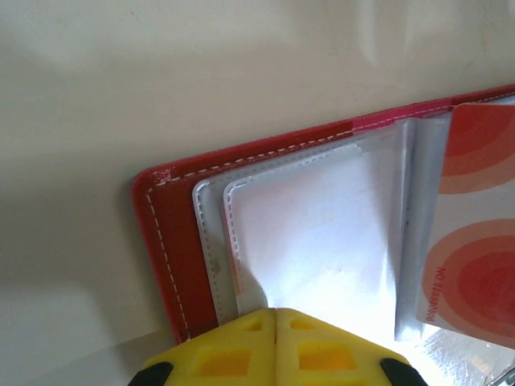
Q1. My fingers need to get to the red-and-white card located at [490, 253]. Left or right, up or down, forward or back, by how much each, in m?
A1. 0.064 meters right / 0.015 meters up / 0.014 meters forward

